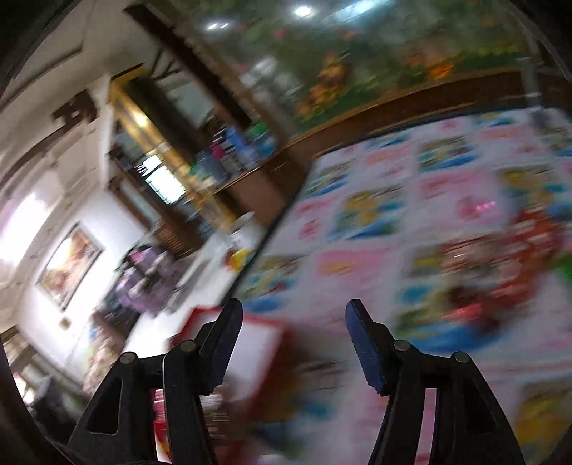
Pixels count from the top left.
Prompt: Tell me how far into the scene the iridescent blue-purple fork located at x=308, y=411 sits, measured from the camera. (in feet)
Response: I can't spot any iridescent blue-purple fork.

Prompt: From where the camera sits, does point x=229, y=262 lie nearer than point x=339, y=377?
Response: no

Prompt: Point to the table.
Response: x=375, y=214

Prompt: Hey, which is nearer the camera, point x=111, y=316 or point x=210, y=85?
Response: point x=210, y=85

